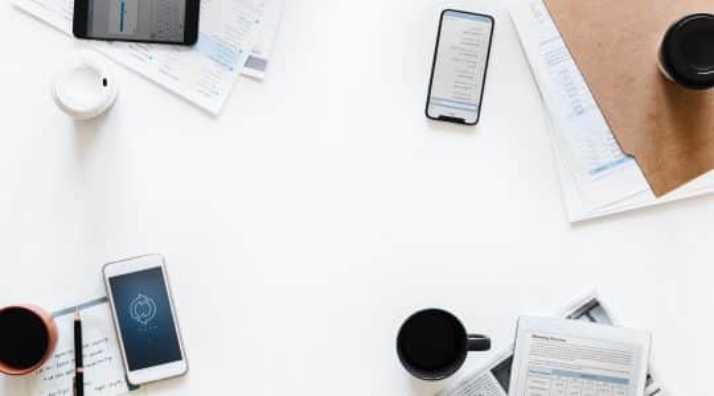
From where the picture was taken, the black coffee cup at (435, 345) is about 1.53 metres away.
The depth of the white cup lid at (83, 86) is 1.56 metres.
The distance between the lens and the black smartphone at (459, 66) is 1.58 metres.
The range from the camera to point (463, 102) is 1.57 metres.
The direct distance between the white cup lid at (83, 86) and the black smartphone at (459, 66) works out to 0.47 metres.
